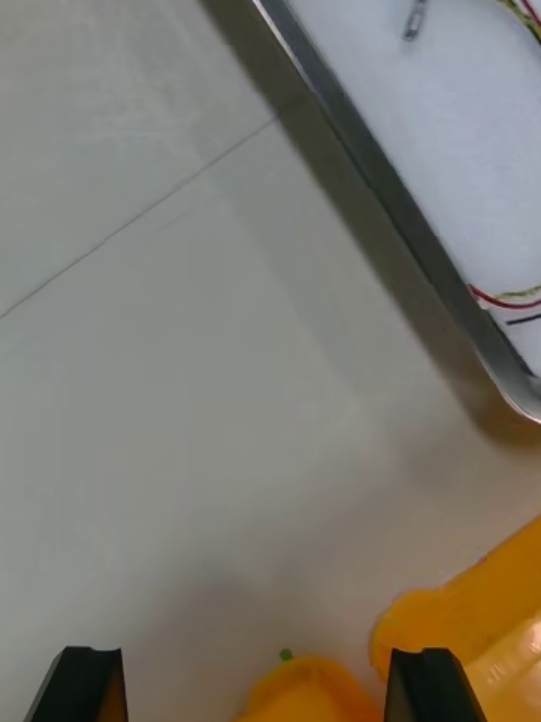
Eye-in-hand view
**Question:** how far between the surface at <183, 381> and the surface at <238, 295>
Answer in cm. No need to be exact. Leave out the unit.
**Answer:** 4

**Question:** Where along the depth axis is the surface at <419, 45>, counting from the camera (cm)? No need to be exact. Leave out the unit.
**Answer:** 24

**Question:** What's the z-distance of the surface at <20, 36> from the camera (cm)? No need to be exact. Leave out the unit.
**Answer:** 22

